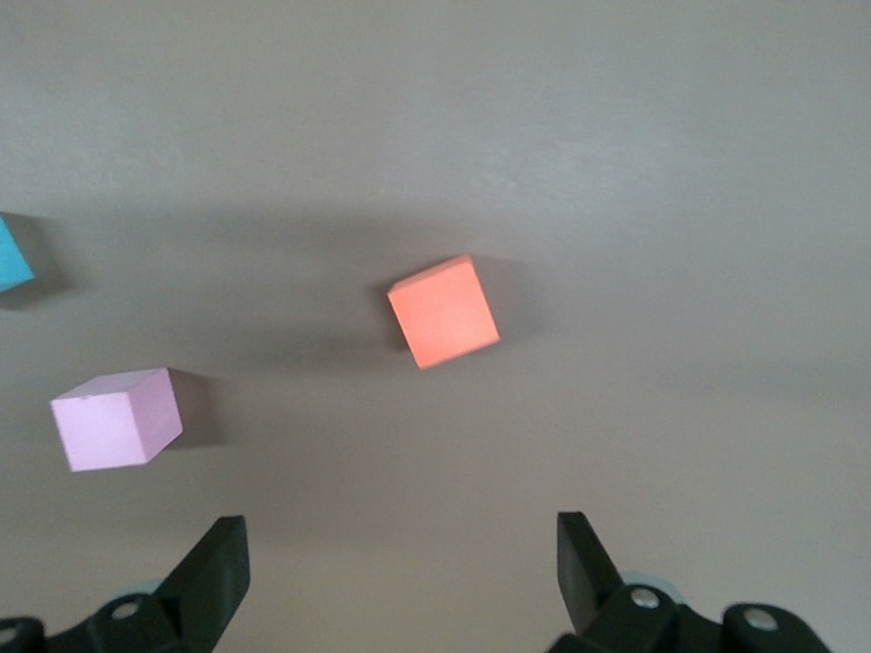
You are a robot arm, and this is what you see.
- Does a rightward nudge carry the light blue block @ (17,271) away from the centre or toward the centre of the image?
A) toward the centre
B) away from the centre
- A) toward the centre
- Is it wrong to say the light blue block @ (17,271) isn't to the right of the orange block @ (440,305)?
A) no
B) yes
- A) no
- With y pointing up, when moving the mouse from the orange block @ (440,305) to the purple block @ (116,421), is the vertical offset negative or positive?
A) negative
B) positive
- A) negative
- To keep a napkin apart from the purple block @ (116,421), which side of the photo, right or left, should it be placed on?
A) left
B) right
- B) right
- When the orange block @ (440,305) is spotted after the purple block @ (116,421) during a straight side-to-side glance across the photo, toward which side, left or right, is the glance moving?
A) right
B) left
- A) right
